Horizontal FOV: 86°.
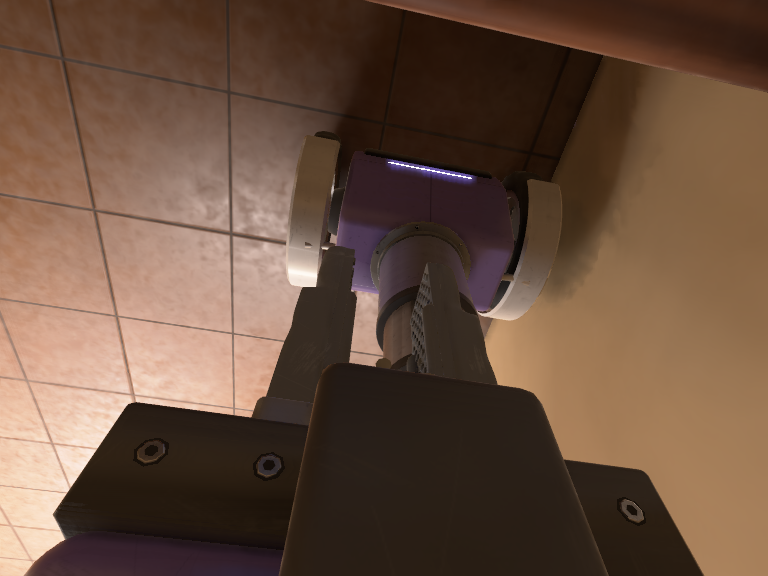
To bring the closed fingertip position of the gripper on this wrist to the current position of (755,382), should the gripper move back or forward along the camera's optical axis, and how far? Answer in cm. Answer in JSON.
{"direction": "forward", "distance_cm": 32.2}

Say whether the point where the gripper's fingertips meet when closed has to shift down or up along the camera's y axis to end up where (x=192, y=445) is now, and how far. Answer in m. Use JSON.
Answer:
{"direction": "down", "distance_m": 0.026}

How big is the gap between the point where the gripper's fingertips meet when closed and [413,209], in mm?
659

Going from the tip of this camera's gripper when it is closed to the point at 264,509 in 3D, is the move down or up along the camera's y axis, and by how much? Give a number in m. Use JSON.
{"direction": "down", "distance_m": 0.032}

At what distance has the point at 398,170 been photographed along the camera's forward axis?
86.2 cm

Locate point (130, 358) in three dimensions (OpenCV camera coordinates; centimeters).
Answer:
(-90.1, 25.1, 146.3)

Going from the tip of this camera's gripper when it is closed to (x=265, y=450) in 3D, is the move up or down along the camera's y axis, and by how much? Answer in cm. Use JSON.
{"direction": "down", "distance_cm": 2.7}

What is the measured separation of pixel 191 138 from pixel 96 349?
34.77 inches

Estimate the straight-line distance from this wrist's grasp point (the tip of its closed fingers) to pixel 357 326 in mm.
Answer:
1222

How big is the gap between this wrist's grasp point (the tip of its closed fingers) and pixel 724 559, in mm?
605

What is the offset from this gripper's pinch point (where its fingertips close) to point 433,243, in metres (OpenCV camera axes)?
(0.088, -0.079, 0.575)

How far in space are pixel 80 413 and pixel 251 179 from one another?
1.269 metres

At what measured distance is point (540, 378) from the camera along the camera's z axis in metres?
0.976

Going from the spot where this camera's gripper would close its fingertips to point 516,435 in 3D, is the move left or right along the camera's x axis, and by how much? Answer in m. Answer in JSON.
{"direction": "right", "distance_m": 0.016}

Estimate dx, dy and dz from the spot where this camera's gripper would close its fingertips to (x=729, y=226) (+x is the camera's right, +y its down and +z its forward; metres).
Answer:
(0.459, -0.081, 0.389)

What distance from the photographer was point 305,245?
0.802 meters

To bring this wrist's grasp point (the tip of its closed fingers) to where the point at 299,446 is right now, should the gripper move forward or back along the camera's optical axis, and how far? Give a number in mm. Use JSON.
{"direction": "back", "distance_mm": 90}

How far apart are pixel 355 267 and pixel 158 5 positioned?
72.2 centimetres

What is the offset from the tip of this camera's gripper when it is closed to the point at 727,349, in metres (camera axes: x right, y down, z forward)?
(0.435, 0.079, 0.363)

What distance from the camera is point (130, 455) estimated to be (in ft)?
0.202
